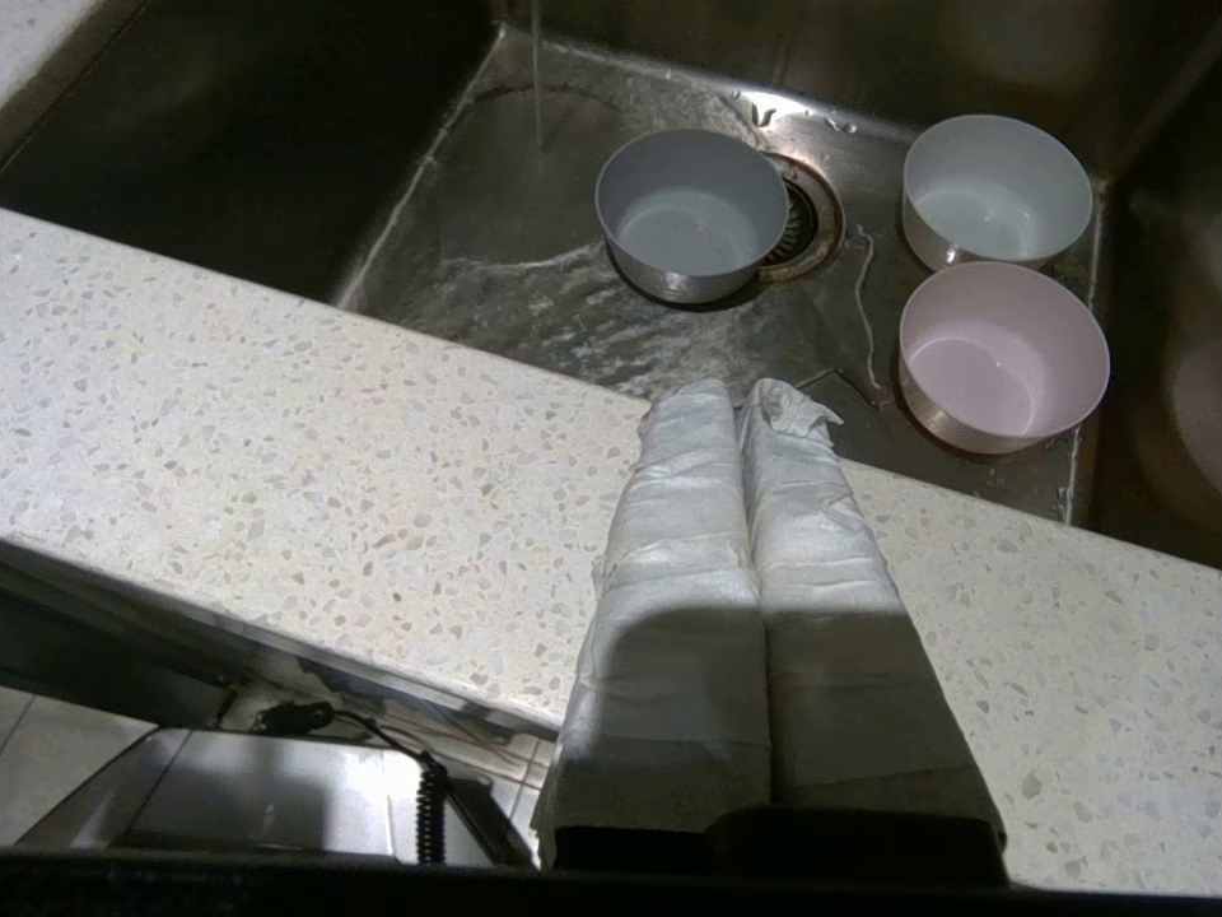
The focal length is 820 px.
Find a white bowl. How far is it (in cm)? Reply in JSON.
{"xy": [996, 189], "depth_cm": 56.5}
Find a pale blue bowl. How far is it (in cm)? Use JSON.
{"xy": [690, 210], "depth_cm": 55.3}
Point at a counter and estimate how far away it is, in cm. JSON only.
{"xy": [217, 434], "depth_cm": 23.4}
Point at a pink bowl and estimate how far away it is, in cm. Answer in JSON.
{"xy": [1002, 357], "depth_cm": 50.7}
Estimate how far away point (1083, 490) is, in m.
0.479
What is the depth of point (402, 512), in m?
0.227
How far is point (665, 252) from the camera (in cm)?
54.1
